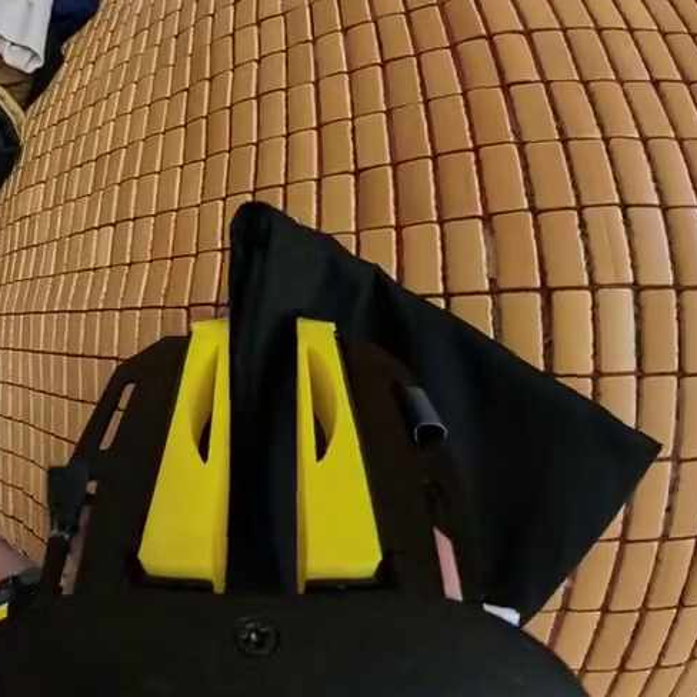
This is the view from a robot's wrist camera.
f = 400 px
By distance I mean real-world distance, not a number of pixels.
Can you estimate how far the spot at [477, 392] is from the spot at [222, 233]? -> 19.2 cm
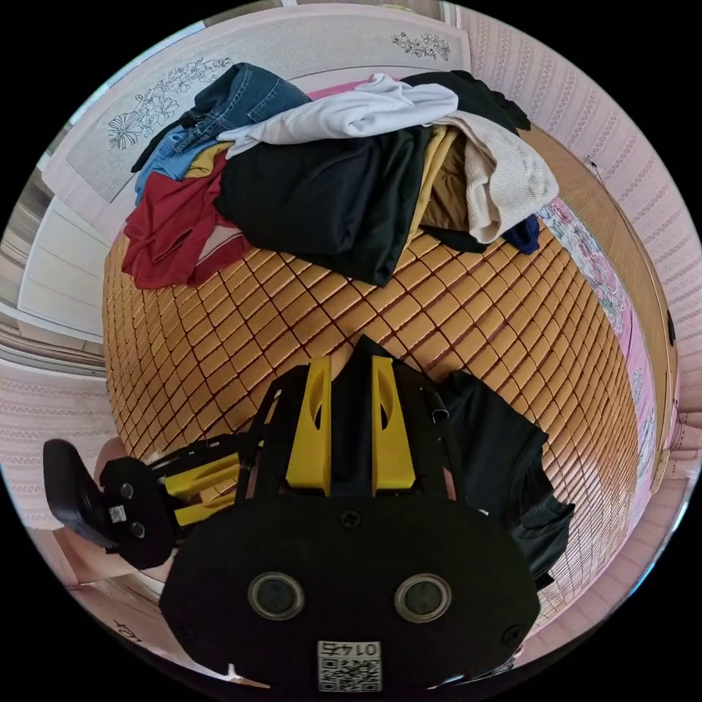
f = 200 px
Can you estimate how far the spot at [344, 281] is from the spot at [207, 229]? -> 24.4 cm
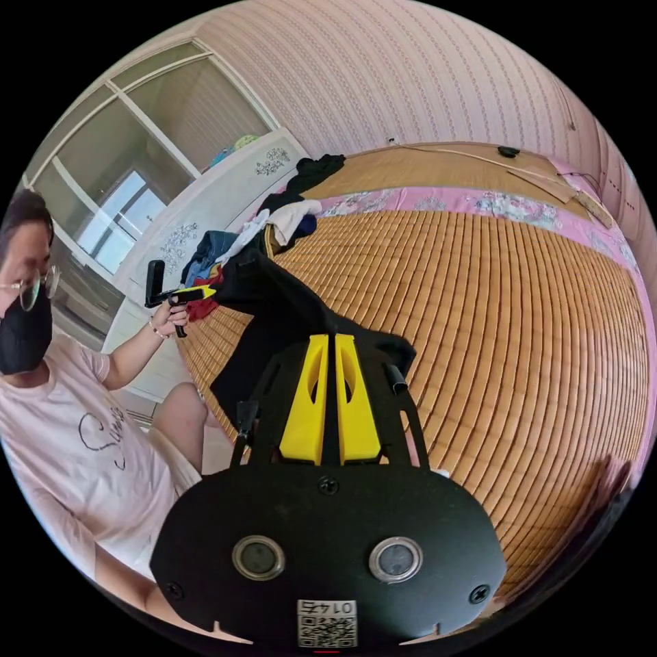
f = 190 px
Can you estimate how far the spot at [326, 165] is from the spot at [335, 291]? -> 132.1 cm
